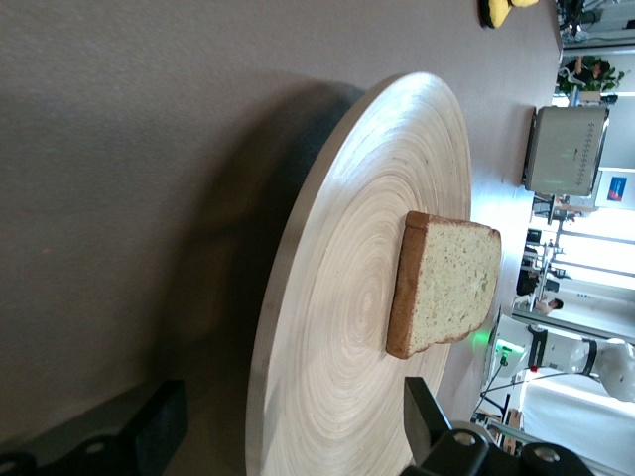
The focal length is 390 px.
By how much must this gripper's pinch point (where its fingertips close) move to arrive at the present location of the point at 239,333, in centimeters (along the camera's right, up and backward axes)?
(-2.7, 2.0, -1.4)

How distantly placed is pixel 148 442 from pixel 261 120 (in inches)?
5.02

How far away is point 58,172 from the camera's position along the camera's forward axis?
0.102m

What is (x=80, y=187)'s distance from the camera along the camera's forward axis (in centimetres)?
10.8

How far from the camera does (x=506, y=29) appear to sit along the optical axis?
0.576 m

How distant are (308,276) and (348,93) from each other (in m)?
0.117

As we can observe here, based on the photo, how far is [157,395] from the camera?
0.137m

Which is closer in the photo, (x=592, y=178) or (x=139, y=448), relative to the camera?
(x=139, y=448)

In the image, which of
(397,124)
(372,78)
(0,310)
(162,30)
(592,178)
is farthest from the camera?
(592,178)

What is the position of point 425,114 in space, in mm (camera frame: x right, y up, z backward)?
(64, 79, -236)

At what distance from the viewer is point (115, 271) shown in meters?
0.121

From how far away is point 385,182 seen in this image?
0.249m

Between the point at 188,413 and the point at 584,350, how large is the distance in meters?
1.303

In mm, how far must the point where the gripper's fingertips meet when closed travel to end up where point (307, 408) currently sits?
53

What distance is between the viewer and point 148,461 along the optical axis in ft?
0.392

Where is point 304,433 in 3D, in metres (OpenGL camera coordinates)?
(-0.009, -0.102, -0.204)

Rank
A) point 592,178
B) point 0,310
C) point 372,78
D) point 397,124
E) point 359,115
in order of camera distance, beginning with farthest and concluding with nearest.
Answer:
point 592,178, point 372,78, point 397,124, point 359,115, point 0,310

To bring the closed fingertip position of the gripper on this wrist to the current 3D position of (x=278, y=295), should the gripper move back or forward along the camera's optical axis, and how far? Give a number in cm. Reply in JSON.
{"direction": "back", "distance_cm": 3.2}

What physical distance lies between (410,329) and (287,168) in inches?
6.94

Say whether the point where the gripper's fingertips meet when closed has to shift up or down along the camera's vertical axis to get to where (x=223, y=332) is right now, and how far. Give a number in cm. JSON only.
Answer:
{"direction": "up", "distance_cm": 2.3}

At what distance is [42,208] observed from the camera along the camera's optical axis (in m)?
0.101

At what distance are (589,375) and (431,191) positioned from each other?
3.898 ft

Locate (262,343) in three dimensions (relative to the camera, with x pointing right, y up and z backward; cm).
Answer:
(-2.0, -3.5, -13.2)

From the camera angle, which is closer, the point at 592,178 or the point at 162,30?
the point at 162,30

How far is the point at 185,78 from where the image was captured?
130 millimetres

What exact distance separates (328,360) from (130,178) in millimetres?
158

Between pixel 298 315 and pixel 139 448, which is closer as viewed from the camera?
pixel 139 448
